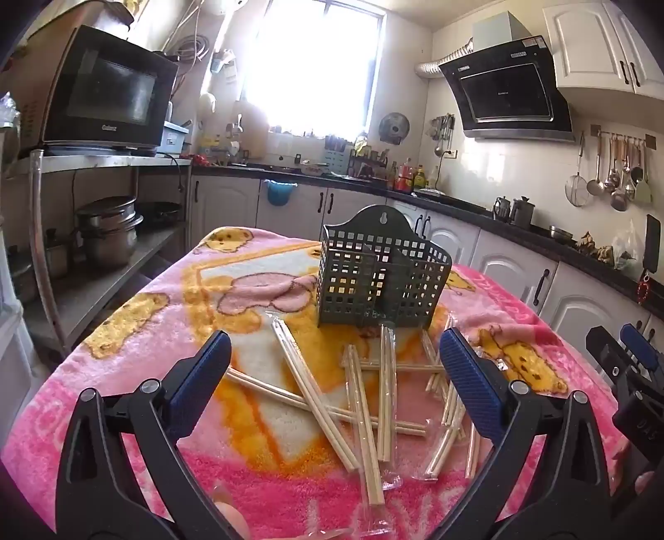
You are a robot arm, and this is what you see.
Query: how far away is the point at (421, 430) from the camera in this shot
A) 14 in
B) 4 in
C) 7 in
D) 28 in
Result: C)
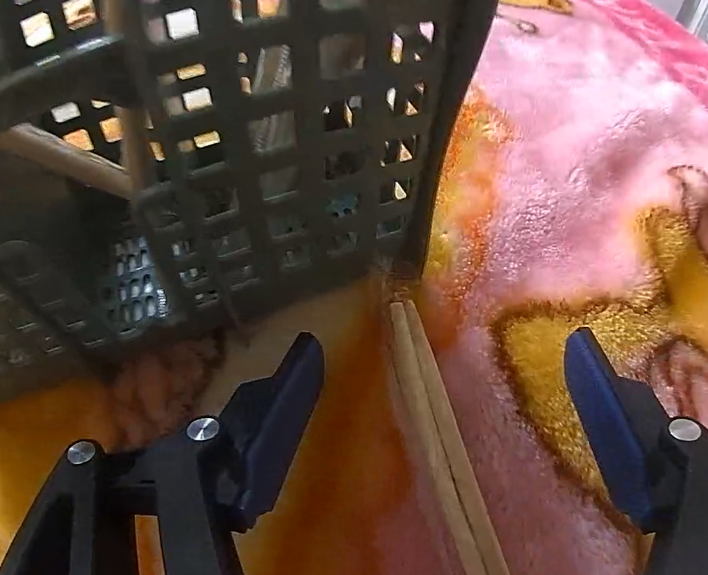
Query: how far away is the point at (535, 357) from the camera in this shot
A) 11 in
B) 5 in
C) 23 in
Result: B)
